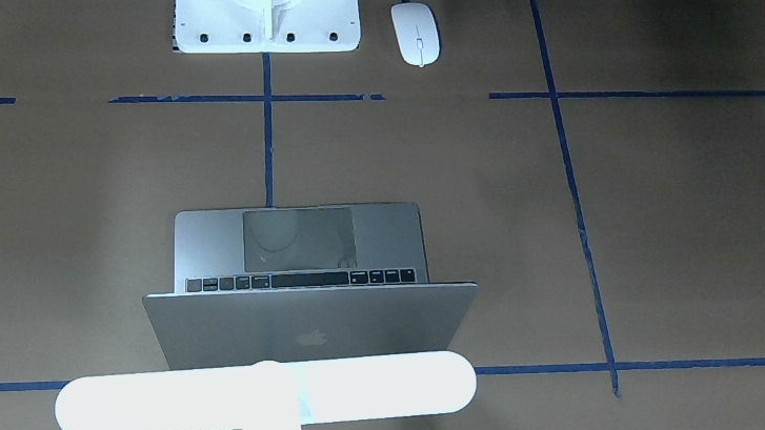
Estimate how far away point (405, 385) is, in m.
0.483
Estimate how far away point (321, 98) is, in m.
1.005
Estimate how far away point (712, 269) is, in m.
0.917
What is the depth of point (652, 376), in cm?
85.4
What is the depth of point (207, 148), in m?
0.964
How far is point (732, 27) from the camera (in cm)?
108.8
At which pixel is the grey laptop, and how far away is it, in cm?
(264, 283), 87.2 cm
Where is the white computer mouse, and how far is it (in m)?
(416, 26), 1.027 m
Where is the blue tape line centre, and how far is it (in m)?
(268, 143), 0.965 m
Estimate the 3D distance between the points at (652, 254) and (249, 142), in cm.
54.1
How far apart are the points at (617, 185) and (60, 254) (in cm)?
72.2
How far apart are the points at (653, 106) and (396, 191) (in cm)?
40.0
